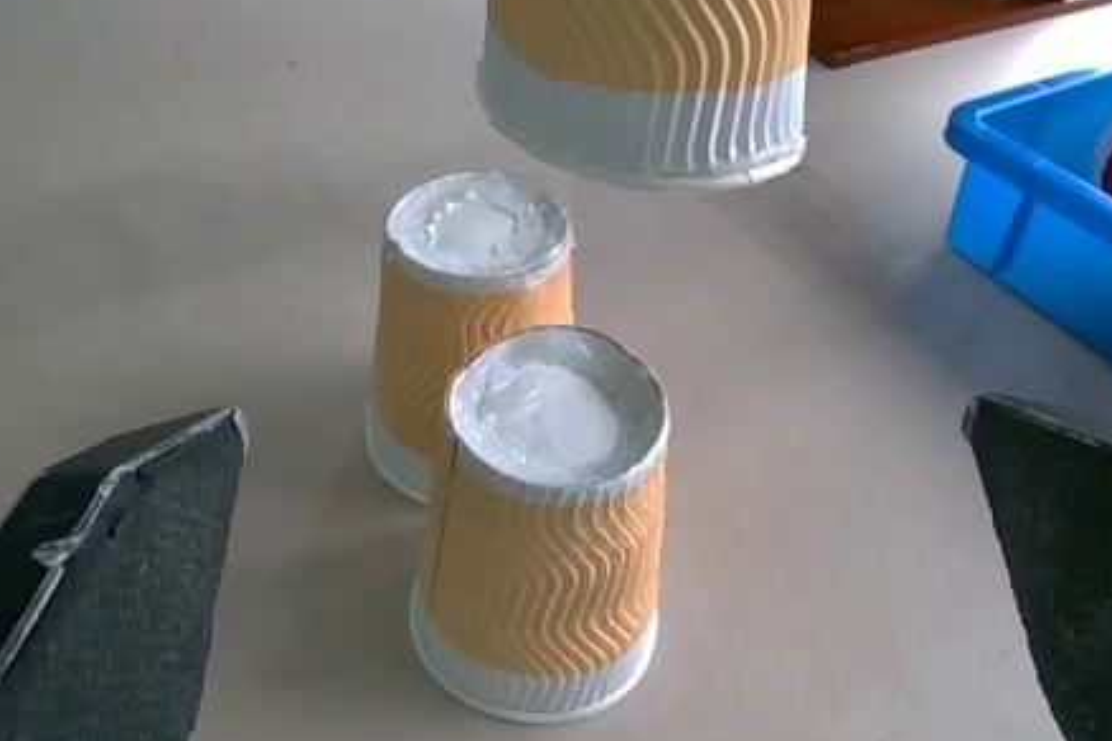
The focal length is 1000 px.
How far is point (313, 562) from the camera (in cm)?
30.1
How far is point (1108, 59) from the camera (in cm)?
57.7
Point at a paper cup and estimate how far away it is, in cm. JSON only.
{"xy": [534, 615], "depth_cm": 24.4}
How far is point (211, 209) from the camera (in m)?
0.427
